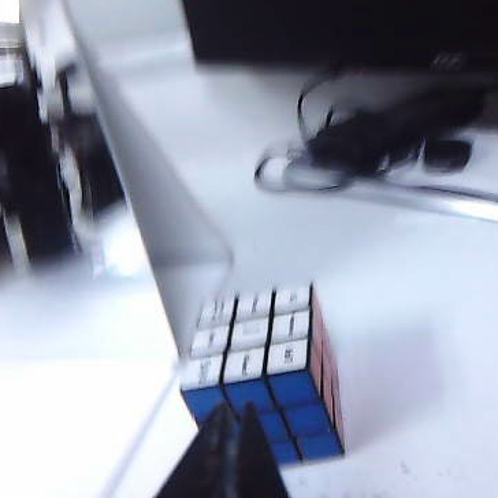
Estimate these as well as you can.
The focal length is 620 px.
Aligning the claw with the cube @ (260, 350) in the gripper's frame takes 1 cm to the left and 12 cm down.
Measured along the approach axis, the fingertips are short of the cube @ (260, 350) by 12 cm.
